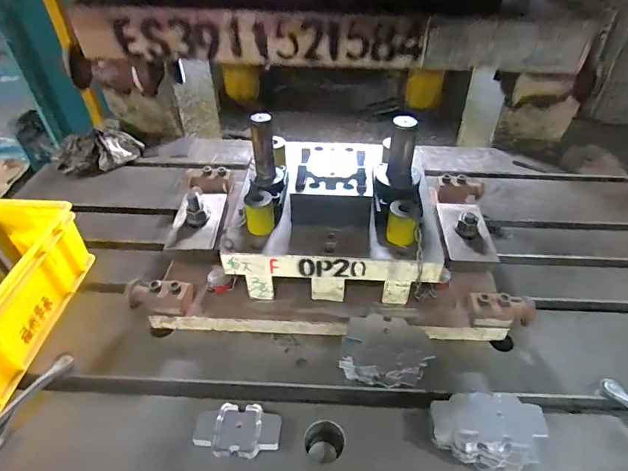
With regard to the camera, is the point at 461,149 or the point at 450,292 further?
the point at 461,149

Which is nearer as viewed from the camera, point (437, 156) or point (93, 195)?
point (93, 195)

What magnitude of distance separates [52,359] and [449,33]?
67.9cm

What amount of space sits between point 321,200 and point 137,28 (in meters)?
0.444

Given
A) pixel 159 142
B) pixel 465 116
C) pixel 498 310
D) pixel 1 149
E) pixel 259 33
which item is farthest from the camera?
pixel 1 149

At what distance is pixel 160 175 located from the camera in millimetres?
950

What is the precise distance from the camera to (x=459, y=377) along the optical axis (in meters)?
0.605

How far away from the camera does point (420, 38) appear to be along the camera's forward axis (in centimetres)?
40.2

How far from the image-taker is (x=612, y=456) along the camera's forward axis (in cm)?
50.8

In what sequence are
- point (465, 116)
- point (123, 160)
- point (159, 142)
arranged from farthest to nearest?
point (465, 116), point (159, 142), point (123, 160)

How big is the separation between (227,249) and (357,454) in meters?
0.329

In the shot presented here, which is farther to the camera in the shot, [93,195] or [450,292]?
[93,195]

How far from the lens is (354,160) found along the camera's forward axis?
68.8cm

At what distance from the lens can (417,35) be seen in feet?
1.313

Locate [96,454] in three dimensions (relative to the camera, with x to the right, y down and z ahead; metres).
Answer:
(-0.286, 0.290, 0.564)

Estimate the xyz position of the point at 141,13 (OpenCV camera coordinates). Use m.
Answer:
(-0.167, -0.216, 0.413)

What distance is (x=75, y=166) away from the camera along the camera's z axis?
3.271ft

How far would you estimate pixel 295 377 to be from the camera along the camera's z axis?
59.7 centimetres

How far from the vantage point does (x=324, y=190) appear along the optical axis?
24.67 inches

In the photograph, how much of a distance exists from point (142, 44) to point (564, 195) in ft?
3.067

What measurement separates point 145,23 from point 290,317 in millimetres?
425

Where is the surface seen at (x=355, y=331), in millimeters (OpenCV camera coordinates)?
(60, 138, 593)

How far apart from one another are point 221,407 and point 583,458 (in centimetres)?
46.6
